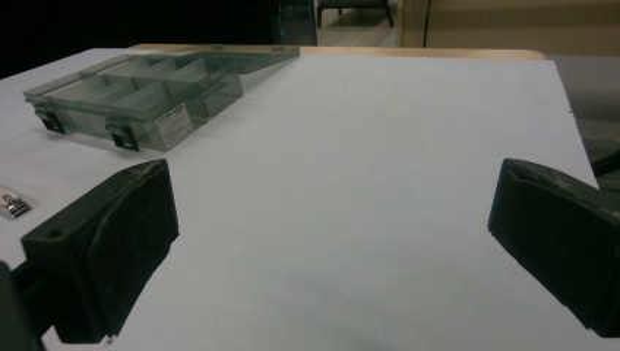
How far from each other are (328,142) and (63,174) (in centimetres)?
23.0

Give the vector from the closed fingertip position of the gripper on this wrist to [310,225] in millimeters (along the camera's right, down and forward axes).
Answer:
(-8, 24, 77)

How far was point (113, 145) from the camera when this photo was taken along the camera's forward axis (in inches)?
11.95

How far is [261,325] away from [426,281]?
0.262 feet

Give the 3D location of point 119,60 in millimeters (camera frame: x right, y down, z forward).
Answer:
(-250, -150, 414)

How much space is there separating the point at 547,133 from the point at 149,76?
0.39 meters

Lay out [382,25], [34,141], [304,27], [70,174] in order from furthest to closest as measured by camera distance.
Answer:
1. [382,25]
2. [304,27]
3. [34,141]
4. [70,174]

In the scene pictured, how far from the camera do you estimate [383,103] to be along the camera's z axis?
0.30 m

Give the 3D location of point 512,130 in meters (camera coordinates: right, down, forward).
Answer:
(0.150, -0.033, 0.234)

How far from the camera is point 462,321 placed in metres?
0.13

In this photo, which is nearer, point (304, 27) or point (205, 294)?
point (205, 294)

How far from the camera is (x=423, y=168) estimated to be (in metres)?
0.22

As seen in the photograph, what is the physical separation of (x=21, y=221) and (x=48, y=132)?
0.17 metres

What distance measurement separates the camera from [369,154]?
23.7cm

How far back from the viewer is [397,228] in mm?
178

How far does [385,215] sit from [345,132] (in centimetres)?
10.3

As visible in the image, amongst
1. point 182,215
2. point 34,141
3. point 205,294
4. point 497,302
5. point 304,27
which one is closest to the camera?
point 497,302

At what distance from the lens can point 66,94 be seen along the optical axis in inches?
12.89

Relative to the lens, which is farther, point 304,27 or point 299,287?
point 304,27

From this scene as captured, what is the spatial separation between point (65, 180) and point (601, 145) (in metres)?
1.54

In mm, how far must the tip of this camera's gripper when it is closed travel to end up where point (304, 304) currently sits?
67

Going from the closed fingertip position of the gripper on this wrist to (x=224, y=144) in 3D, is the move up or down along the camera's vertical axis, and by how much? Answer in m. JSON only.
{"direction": "up", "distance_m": 0.034}

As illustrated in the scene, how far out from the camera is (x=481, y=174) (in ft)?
0.67

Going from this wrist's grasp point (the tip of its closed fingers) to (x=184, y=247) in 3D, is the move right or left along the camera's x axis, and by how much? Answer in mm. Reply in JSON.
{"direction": "left", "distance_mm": 83}

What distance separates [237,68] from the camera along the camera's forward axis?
1.141 feet

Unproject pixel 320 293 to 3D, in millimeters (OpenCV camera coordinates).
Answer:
(6, 57, 153)

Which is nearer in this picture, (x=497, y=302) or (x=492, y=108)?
(x=497, y=302)
